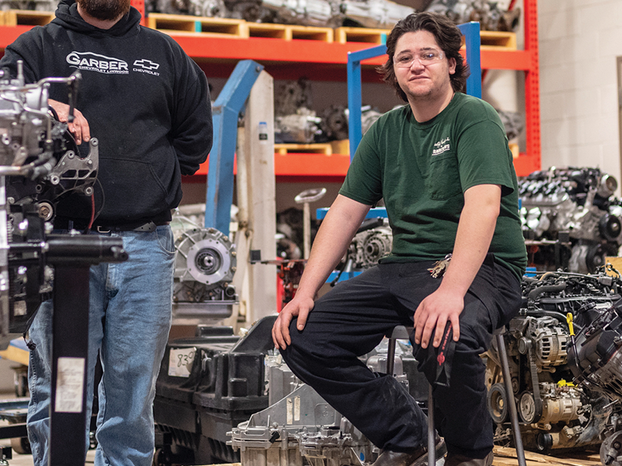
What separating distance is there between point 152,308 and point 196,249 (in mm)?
2159

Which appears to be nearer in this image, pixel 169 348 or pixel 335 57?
pixel 169 348

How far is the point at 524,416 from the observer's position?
4.48 metres

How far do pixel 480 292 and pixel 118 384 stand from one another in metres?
1.12

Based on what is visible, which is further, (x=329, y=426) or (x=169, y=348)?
(x=169, y=348)

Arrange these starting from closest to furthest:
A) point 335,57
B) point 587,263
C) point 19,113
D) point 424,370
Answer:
1. point 19,113
2. point 424,370
3. point 587,263
4. point 335,57

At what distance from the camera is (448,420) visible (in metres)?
3.36

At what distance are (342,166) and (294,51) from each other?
97 centimetres

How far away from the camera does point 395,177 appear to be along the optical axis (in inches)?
142

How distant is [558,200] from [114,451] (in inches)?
148

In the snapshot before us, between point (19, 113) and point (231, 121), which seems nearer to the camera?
point (19, 113)

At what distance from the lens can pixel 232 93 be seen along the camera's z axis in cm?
632

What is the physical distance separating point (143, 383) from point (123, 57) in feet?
3.29

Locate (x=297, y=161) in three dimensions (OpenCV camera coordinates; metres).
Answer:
(-0.10, -0.55, 8.43)

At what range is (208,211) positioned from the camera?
20.2ft

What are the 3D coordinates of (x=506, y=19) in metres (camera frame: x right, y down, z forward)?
(1.69, -1.85, 9.49)

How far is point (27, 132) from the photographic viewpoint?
2606 millimetres

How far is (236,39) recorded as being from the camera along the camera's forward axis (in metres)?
8.23

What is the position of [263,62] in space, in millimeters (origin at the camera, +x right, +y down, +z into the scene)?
(-392, -1424, 9090)

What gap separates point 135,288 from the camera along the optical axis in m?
3.28

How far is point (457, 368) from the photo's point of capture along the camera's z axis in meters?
3.24

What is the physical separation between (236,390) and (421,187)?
1.41 m

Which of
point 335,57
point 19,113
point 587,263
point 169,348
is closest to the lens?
point 19,113
